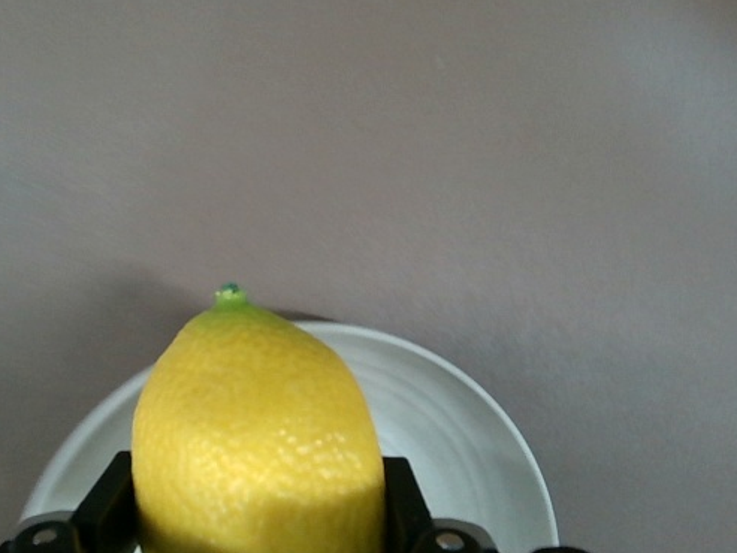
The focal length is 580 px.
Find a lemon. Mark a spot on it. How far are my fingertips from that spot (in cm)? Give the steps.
Where the fingertips would meet: pixel (262, 497), depth ≈ 16.4 cm
Lemon: pixel (259, 470), depth ≈ 11.9 cm
Forward = object depth - fingertip depth = 11.9 - 16.4 = -4.5 cm
Right of the fingertips ≈ 0.2 cm
Down from the fingertips ≈ -2.3 cm
Total distance = √(forward² + right² + down²) = √((-4.5)² + 0.2² + (-2.3)²) = 5.1 cm
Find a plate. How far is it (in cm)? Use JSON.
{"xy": [476, 467], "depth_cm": 22.3}
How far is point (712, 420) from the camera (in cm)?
25.9
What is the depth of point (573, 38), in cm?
24.3
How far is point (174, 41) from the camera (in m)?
0.21
